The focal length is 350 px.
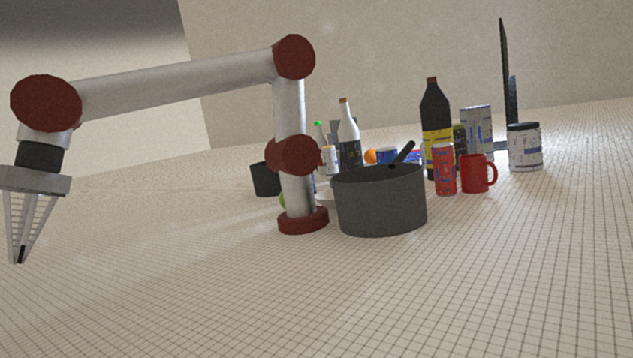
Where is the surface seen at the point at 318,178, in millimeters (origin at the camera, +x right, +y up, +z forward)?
(9, 3, 1454)

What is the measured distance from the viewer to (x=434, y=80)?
1.028 meters

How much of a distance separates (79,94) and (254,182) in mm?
716

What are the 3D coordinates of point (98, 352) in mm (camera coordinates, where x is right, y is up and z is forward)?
(-289, -230, 461)

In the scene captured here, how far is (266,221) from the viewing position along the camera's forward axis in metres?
0.941

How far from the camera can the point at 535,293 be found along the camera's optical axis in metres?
0.428

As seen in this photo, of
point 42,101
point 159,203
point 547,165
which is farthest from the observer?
point 159,203

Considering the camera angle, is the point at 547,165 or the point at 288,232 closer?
the point at 288,232

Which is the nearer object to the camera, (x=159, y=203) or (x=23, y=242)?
(x=23, y=242)

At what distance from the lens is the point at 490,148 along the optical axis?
1.201 metres

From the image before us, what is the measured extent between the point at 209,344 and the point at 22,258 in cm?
38.5

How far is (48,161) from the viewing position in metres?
0.582

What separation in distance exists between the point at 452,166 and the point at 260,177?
2.146ft

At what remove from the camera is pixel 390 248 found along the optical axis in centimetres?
63.4

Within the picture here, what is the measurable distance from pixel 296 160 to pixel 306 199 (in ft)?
0.316

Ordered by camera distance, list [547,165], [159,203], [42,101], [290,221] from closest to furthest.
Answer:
[42,101] → [290,221] → [547,165] → [159,203]

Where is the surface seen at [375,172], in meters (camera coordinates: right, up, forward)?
(0.146, 0.015, 0.857)

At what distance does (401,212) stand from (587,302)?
327 millimetres

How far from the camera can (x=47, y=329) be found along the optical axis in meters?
0.549

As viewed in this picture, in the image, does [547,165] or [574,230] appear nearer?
[574,230]

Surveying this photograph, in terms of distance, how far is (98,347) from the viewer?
18.64 inches

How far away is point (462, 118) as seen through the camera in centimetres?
122.5

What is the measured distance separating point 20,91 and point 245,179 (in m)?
1.253
